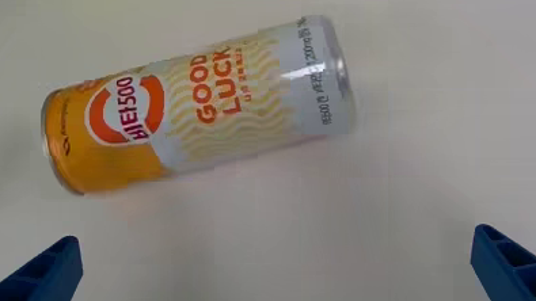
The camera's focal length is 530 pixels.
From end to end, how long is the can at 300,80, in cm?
13 cm.
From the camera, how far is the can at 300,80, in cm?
21 cm.
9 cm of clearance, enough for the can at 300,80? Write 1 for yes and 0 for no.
1
